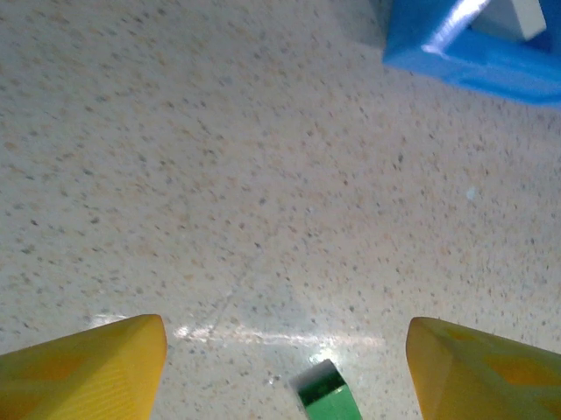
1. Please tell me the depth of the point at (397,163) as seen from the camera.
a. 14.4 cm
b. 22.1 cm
b
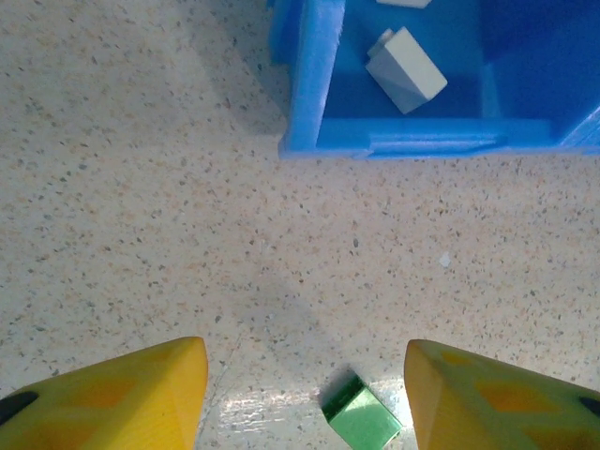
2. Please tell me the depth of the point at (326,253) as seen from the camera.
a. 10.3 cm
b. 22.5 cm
b
